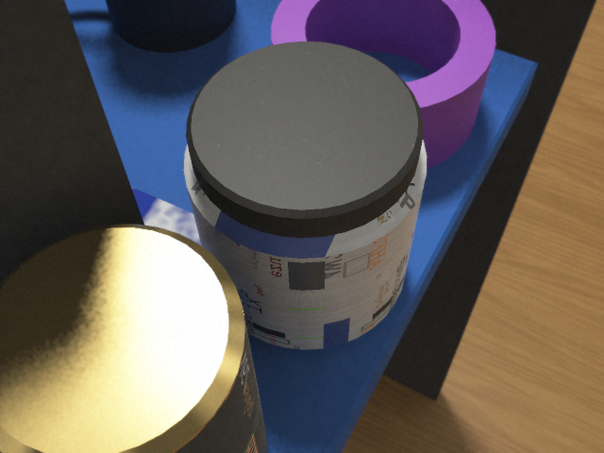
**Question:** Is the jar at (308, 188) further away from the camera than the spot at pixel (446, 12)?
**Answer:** no

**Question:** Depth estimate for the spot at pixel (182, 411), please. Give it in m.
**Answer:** 0.171 m, roughly.

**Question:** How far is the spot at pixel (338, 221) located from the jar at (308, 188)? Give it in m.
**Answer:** That's roughly 0.014 m.

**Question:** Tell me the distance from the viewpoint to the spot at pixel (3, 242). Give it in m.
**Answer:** It's roughly 0.211 m from the lens.

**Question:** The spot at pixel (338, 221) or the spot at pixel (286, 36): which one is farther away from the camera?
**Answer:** The spot at pixel (286, 36) is deeper.

